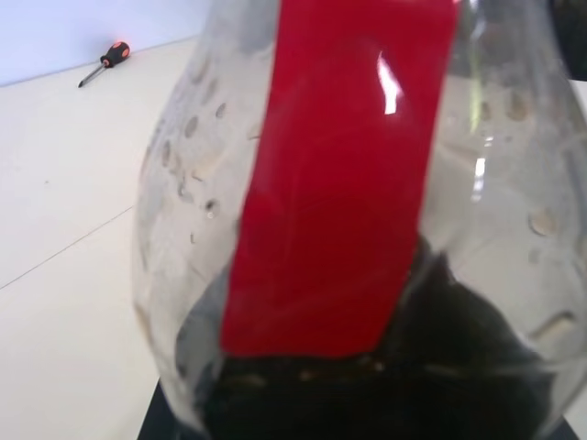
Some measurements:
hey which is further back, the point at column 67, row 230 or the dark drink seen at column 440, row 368 The point at column 67, row 230
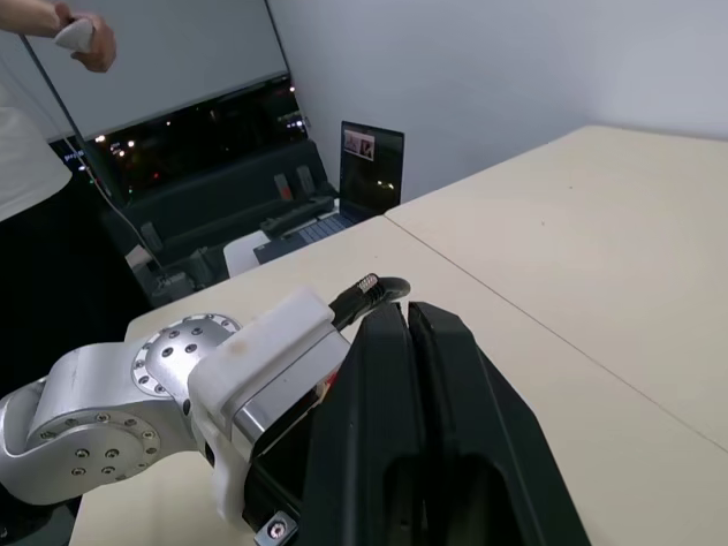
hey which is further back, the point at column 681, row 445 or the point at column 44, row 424 The point at column 681, row 445
